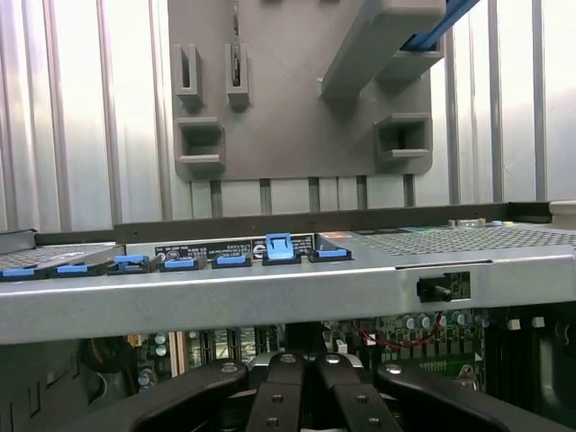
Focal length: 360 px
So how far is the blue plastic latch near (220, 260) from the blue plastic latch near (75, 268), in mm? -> 57 millimeters
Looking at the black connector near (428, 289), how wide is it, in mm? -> 11 millimeters
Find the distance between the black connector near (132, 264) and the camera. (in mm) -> 144 millimeters
